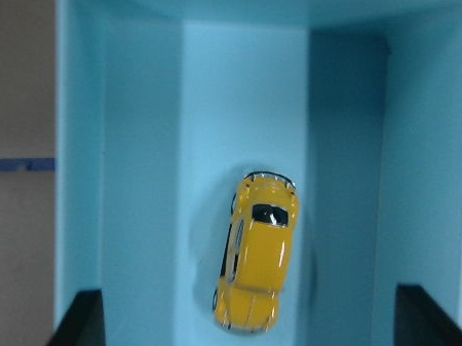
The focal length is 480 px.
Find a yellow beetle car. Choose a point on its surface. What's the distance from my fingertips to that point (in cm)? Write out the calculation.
Where the fingertips would meet: pixel (245, 297), depth ~ 16.0 cm
Yellow beetle car: pixel (266, 202), depth ~ 33.8 cm
Forward = object depth - fingertip depth = 33.8 - 16.0 = 17.8 cm
Right of the fingertips ~ 2.8 cm
Down from the fingertips ~ -0.3 cm
Straight-line distance = sqrt(forward**2 + right**2 + down**2) = sqrt(17.8**2 + 2.8**2 + (-0.3)**2) = 18.0 cm
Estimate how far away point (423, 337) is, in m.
0.125
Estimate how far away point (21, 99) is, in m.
0.356
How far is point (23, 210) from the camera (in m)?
0.361
